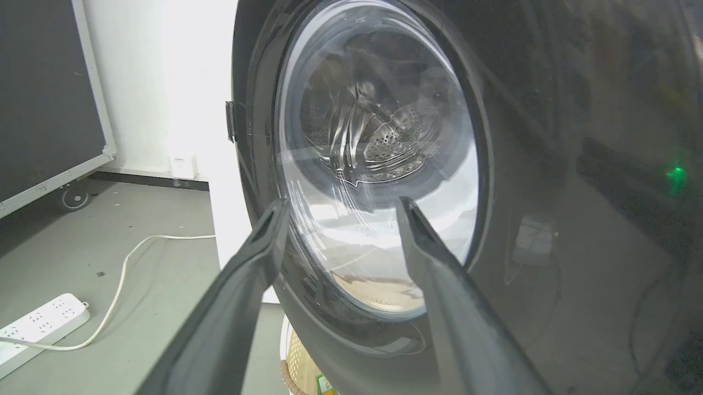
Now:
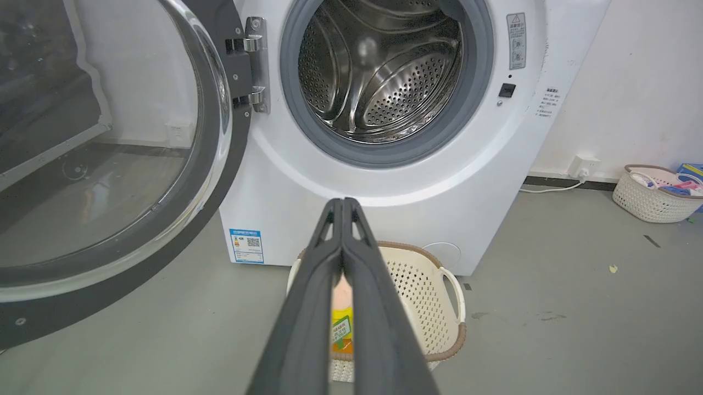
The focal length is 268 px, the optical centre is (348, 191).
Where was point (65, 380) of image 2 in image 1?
out of view
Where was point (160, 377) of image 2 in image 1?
out of view
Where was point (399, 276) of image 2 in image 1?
hidden
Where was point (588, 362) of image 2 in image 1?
out of view
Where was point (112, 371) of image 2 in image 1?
out of view
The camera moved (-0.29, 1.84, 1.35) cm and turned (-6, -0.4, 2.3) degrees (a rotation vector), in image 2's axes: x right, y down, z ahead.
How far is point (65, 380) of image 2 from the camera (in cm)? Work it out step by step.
Same point in image 1: out of view, so can't triangulate
Estimated depth ≈ 43.9 cm
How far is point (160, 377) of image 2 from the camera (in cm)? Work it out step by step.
Same point in image 1: out of view, so can't triangulate
Estimated depth ≈ 46.3 cm
